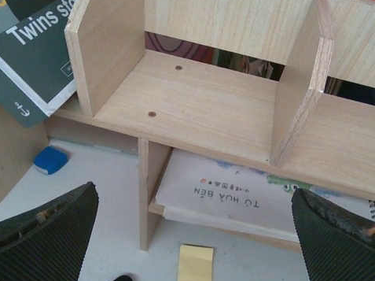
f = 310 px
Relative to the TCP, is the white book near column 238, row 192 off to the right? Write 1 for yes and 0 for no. 1
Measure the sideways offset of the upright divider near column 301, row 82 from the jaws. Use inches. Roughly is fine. 3 inches to the right
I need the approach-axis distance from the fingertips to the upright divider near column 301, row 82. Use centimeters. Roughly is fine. about 13 centimeters
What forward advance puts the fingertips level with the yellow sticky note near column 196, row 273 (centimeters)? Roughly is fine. about 8 centimeters
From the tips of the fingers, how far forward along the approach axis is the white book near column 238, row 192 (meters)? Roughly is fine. about 0.14 meters
